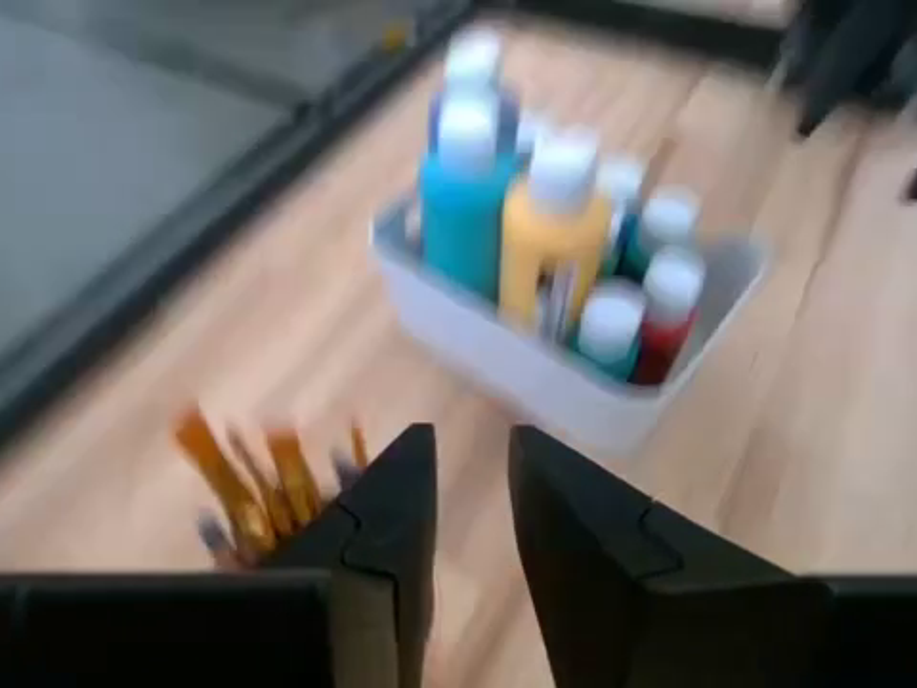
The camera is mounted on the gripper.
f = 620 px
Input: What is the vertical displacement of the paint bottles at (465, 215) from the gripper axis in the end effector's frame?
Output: 15 mm up.
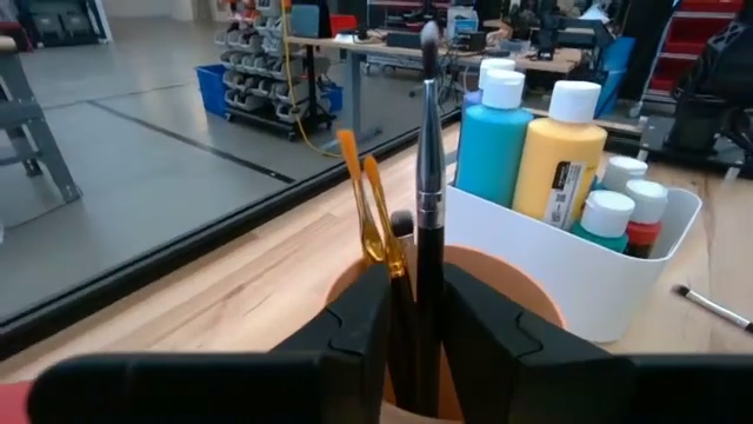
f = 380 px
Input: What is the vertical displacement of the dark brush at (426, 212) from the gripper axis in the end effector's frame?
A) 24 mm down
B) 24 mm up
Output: B
